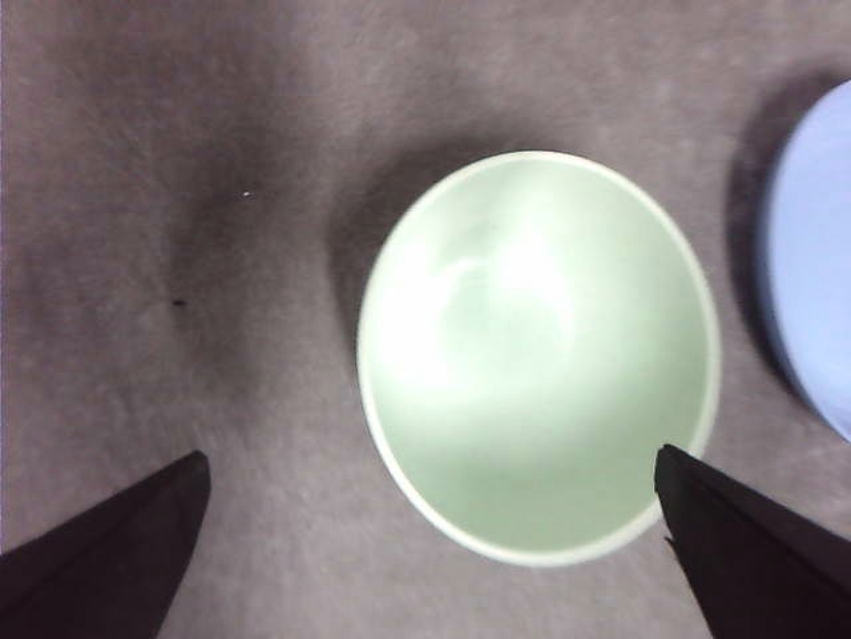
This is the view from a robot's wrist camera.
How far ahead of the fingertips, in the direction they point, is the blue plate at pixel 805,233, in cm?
20.4 centimeters

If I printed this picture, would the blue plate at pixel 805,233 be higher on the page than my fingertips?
Yes

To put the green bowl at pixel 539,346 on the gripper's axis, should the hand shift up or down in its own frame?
Down

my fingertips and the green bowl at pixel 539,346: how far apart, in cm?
14.7 centimeters

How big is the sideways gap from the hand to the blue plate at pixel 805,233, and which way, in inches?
Right by 7.5 inches

